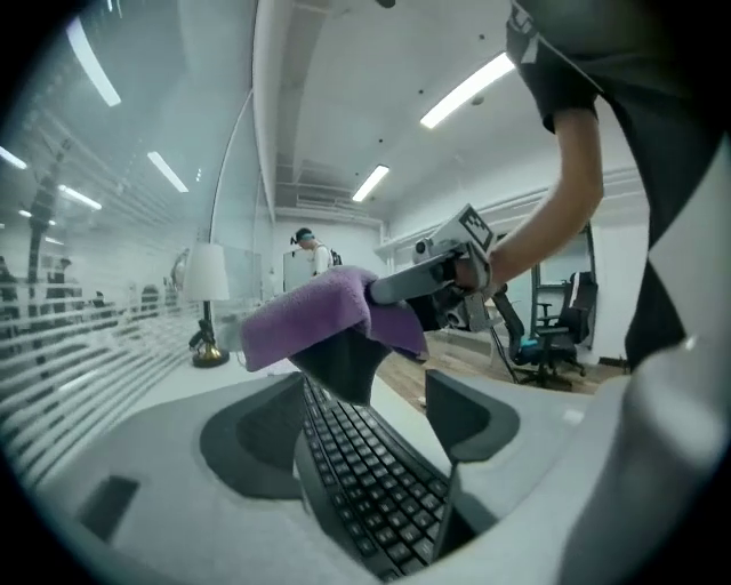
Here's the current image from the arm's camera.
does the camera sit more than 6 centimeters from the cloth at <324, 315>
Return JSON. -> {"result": true}
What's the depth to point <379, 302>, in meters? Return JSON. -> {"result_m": 0.167}
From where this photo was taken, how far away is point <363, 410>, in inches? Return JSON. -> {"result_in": 10.6}
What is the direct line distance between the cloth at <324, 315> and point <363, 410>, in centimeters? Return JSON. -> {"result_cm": 23.9}
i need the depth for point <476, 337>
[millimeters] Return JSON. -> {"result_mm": 2637}
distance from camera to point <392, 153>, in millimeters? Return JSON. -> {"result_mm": 2540}
